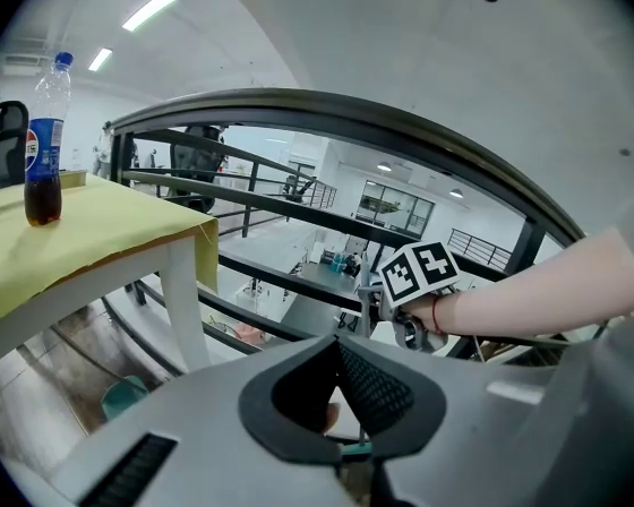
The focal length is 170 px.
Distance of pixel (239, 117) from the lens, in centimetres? The camera is 29.6cm from pixel (239, 117).
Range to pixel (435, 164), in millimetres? 252mm, roughly.
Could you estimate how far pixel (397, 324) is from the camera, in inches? Looks like 9.3in.
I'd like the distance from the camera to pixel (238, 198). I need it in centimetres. Close to 36.5cm.
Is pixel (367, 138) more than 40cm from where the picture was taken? no
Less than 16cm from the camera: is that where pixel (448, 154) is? no
